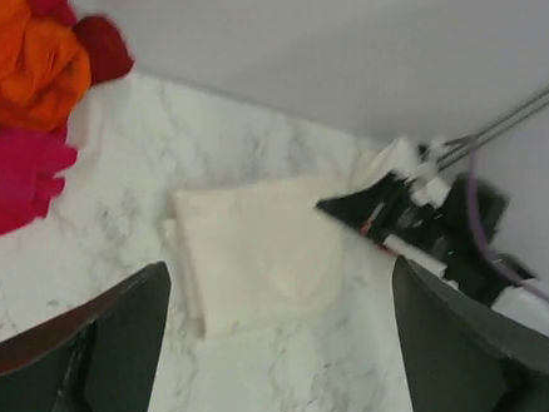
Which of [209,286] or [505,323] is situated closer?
[505,323]

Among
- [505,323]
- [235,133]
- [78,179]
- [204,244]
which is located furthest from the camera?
[235,133]

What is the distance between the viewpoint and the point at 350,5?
2.383ft

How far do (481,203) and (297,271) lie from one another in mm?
325

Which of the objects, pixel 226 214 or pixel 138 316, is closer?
pixel 138 316

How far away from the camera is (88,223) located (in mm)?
658

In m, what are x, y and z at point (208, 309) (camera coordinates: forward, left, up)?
(0.693, 0.093, -0.147)

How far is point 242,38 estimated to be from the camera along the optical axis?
2.523 ft

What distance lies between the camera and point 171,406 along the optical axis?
2.013ft

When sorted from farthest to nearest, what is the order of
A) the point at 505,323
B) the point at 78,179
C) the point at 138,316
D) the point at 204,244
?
1. the point at 204,244
2. the point at 78,179
3. the point at 138,316
4. the point at 505,323

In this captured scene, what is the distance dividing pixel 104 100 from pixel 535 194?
2.629 feet

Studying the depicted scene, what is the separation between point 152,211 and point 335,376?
0.376m

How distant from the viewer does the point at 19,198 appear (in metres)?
0.573

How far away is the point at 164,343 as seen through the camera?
25.30 inches

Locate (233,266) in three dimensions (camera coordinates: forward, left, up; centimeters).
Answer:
(74.5, 6.2, -9.1)

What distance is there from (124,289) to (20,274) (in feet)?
1.794

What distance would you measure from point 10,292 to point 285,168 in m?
0.483

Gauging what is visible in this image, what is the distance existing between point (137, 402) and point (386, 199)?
0.576 m

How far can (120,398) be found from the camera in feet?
0.348

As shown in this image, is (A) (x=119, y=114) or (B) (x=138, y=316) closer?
(B) (x=138, y=316)

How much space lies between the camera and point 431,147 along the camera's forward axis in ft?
2.240

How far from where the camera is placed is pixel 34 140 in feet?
1.797

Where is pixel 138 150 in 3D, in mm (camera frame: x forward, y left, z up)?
(746, 205, 83)
